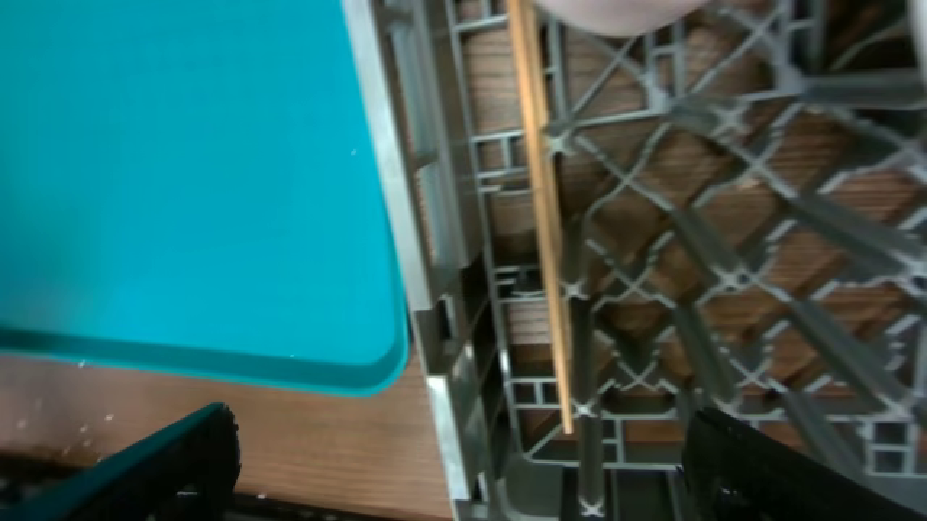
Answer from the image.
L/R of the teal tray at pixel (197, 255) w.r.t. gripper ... Left.
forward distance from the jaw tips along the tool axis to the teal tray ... 0.222 meters.
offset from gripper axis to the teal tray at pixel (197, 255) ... 0.183 meters to the left, then 0.061 meters down.
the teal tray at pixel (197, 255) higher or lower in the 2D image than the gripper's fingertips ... Higher.
